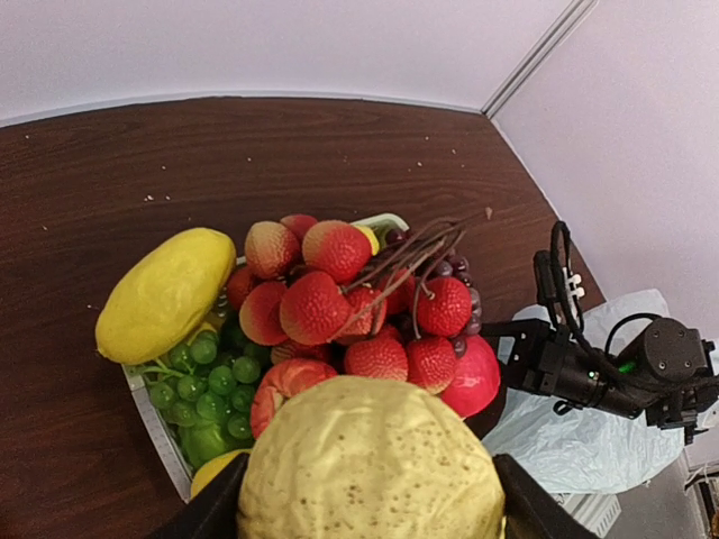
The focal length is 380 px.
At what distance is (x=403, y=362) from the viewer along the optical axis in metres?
0.222

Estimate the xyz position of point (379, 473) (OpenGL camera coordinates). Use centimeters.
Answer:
(0.2, -3.7, -6.6)

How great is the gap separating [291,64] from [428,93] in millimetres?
325

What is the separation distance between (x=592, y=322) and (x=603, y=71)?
56.8 centimetres

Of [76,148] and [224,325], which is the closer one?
[224,325]

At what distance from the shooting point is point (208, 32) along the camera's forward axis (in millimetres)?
401

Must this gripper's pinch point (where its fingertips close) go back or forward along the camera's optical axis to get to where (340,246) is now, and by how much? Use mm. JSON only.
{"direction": "forward", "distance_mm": 120}

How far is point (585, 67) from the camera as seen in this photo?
0.637m

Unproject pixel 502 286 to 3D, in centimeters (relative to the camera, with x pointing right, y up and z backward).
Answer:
(20.1, -0.9, -54.5)

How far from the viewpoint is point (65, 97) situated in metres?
0.356

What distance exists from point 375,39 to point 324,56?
92mm

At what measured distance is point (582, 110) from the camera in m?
0.673

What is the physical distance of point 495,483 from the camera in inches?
2.92

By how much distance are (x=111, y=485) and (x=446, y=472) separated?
312 mm

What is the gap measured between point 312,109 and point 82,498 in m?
0.584

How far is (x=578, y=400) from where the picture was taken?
0.304 meters

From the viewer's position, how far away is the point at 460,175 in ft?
2.091

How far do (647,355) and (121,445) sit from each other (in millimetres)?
430

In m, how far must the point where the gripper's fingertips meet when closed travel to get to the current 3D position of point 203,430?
0.186

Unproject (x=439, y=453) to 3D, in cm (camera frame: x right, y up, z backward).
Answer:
(1.4, -3.5, -7.1)

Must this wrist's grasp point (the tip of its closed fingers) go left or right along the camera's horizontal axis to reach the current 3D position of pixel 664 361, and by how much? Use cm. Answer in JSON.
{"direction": "right", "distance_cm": 22.6}

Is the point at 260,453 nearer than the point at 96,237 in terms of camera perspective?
Yes

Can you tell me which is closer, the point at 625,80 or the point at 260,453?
the point at 260,453

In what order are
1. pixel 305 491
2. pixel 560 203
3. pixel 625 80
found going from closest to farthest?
1. pixel 305 491
2. pixel 625 80
3. pixel 560 203

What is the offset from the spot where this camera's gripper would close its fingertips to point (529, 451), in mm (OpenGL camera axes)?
(152, -111, -222)

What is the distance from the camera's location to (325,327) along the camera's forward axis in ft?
0.652

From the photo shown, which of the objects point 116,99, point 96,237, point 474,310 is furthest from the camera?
point 116,99
